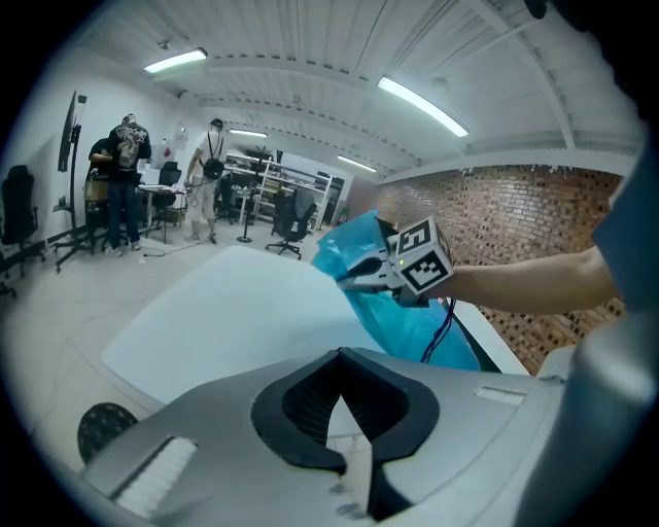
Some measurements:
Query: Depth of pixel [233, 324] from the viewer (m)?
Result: ~0.284m
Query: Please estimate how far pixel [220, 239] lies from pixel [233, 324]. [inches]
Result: ~108.4in
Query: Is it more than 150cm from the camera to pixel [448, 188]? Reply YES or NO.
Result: YES
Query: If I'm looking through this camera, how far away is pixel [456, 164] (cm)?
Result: ~184.4cm
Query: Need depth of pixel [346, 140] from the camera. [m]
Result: ~3.257m
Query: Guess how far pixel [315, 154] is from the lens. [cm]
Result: ~409.8cm
